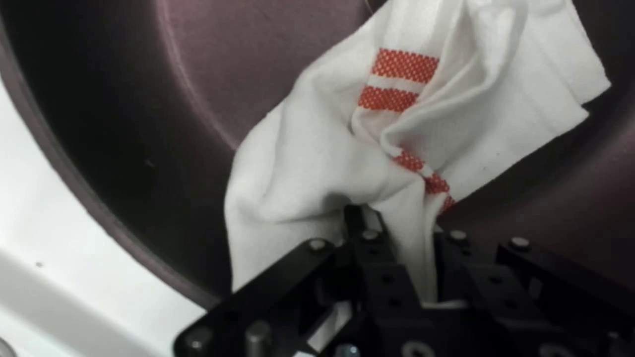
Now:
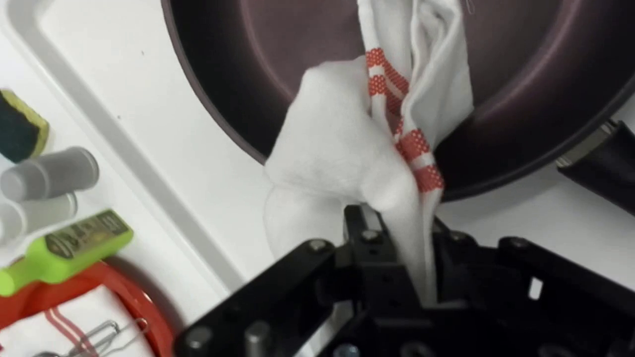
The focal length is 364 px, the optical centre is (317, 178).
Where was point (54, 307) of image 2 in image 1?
out of view
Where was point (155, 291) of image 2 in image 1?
out of view
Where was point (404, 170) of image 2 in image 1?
moved
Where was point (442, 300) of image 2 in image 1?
on the gripper
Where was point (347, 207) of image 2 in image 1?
moved
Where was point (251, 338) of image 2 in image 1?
on the gripper
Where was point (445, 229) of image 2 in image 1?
on the gripper
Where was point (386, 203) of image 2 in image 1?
moved
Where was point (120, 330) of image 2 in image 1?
out of view
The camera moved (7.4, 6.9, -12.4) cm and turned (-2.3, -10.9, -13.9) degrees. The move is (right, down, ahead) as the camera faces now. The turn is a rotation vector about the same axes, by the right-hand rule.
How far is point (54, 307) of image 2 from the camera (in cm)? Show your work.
Match in image 1: out of view, so can't triangulate
Depth ≈ 36.8 cm
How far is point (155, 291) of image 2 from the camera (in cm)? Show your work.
Match in image 1: out of view, so can't triangulate
Depth ≈ 37.8 cm
